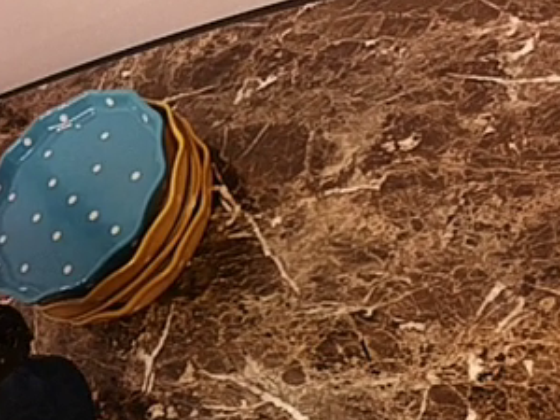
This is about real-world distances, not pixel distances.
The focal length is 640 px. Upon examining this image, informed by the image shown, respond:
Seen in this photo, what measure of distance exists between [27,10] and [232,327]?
0.49 metres

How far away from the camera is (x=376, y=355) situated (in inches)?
14.48

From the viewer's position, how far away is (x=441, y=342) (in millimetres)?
351

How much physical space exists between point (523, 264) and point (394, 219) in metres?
0.09

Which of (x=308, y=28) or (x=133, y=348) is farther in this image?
(x=308, y=28)

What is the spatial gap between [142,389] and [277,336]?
11.4 cm

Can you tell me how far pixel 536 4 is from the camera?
42.8cm

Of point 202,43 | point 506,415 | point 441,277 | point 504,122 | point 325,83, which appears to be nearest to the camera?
point 506,415

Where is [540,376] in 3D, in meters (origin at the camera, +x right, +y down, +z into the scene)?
(0.138, 0.086, 0.312)

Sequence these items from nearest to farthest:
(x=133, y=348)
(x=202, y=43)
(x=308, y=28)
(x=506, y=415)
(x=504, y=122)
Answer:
(x=506, y=415) → (x=504, y=122) → (x=133, y=348) → (x=308, y=28) → (x=202, y=43)

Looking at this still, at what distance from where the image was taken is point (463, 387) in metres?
0.33

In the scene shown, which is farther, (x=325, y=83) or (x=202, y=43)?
(x=202, y=43)

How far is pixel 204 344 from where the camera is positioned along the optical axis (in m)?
0.44

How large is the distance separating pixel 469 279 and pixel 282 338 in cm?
12.5

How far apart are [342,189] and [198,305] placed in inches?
5.20

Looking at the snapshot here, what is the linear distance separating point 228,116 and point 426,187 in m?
0.20

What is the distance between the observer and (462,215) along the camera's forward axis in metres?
0.38

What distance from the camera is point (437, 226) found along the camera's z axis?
15.32 inches

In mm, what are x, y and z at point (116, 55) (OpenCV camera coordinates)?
(-194, -187, 737)

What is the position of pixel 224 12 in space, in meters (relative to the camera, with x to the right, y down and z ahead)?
(-0.055, -0.206, 0.644)

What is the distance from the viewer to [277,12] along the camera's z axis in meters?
0.58

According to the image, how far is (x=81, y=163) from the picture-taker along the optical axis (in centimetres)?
51.5

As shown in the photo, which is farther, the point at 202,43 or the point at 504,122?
the point at 202,43
